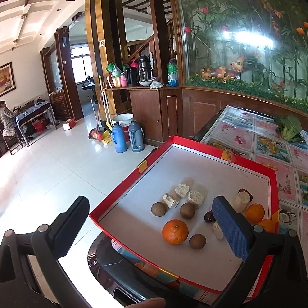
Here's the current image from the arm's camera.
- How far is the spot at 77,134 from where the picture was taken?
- ~93.6 inches
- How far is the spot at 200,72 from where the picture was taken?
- ~49.0 inches
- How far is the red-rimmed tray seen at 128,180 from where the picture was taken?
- ~9.6 inches
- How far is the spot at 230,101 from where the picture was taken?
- ~45.8 inches
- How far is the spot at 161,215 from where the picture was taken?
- ~7.9 inches
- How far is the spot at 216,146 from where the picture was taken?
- ~14.3 inches
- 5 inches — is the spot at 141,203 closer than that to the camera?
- no
